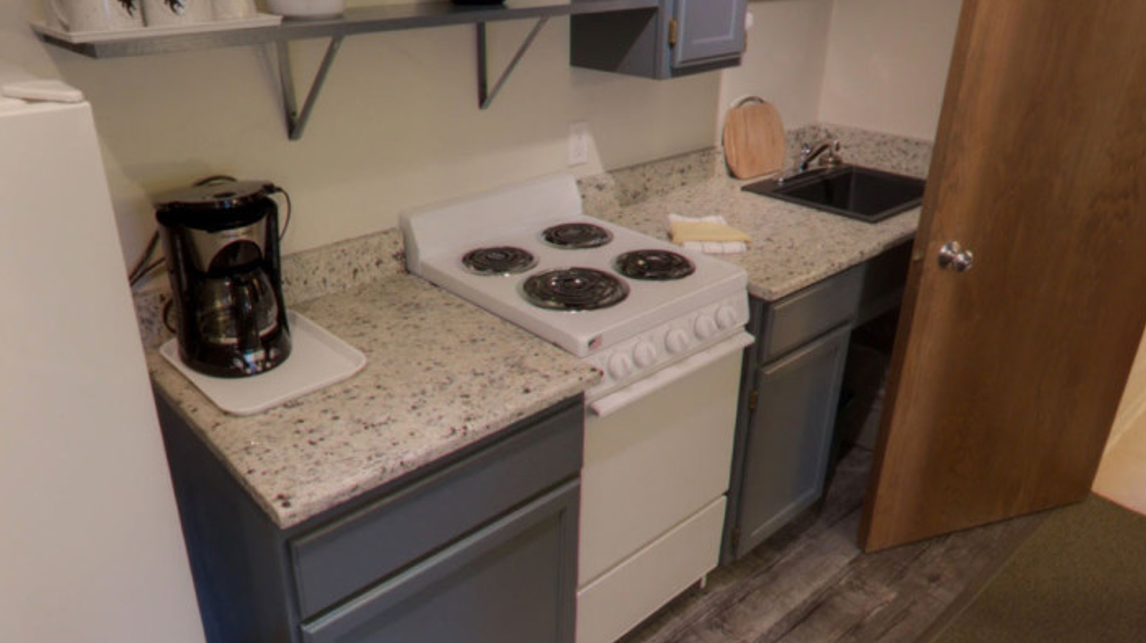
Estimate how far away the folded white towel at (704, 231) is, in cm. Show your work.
Edges: (668, 233), (749, 237)
True size ≈ 19.5 cm
Apparent size = √((749 - 668)² + (237 - 233)²) = 81 px
Focal length ≈ 830 px
Distance from the camera = focal length · true size / apparent size = 830 · 19.5 / 81 = 199.8 cm
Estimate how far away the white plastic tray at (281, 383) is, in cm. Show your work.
Edges: (158, 349), (366, 365)
True size ≈ 35.9 cm
Apparent size = √((366 - 158)² + (365 - 349)²) = 209 px
Distance from the camera = focal length · true size / apparent size = 830 · 35.9 / 209 = 142.6 cm
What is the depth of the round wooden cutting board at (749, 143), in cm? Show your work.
Edges: (754, 95), (754, 180)
True size ≈ 26.0 cm
Apparent size = 180 - 95 = 85 px
Distance from the camera = focal length · true size / apparent size = 830 · 26.0 / 85 = 253.9 cm
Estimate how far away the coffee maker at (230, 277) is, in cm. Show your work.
Edges: (219, 176), (225, 377)
True size ≈ 33.7 cm
Apparent size = √((225 - 219)² + (377 - 176)²) = 201 px
Distance from the camera = focal length · true size / apparent size = 830 · 33.7 / 201 = 139.2 cm
